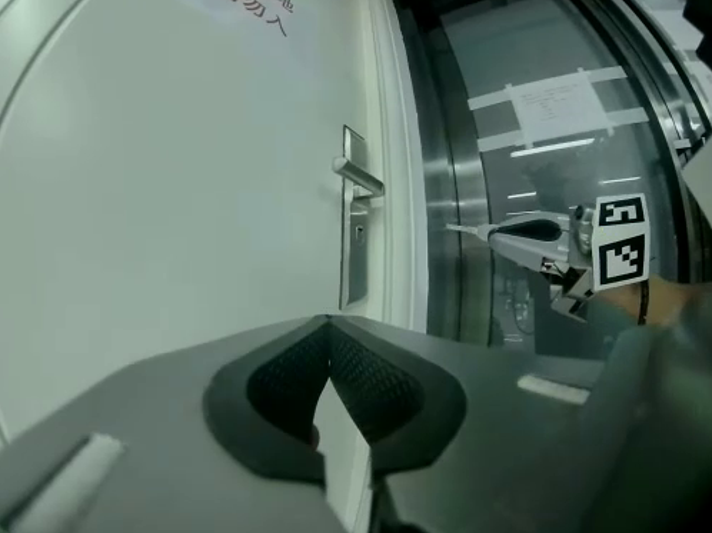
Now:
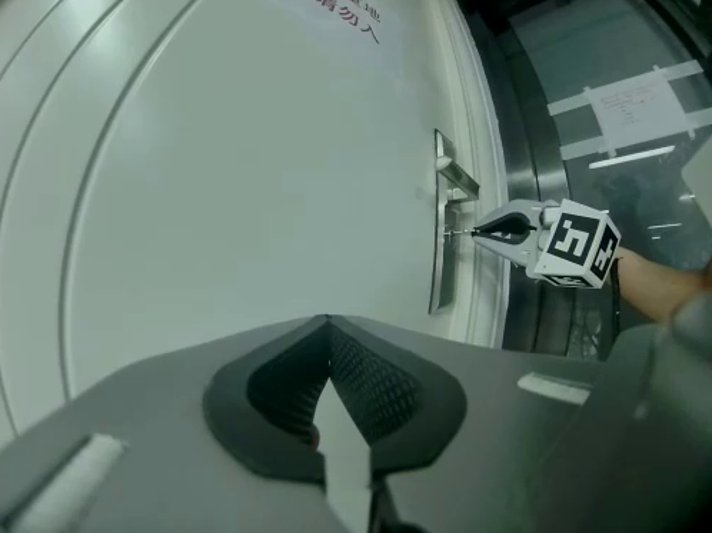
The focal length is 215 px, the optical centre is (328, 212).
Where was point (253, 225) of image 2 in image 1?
[132, 243]
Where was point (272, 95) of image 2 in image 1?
[150, 100]
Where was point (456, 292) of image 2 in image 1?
[368, 287]
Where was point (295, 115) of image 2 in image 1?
[175, 120]
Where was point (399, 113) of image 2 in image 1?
[302, 110]
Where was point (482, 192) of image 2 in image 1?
[391, 185]
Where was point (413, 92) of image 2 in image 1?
[322, 86]
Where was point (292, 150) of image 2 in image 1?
[170, 160]
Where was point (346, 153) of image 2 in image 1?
[234, 157]
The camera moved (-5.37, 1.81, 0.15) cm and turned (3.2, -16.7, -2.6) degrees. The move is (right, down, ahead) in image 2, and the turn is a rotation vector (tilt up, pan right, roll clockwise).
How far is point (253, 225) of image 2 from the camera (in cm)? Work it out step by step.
Same point in image 1: (132, 243)
Lens distortion: too large to triangulate
Depth: about 18.4 cm
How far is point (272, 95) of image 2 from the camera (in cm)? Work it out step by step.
Same point in image 1: (150, 100)
Lens distortion: too large to triangulate
Depth: about 20.4 cm
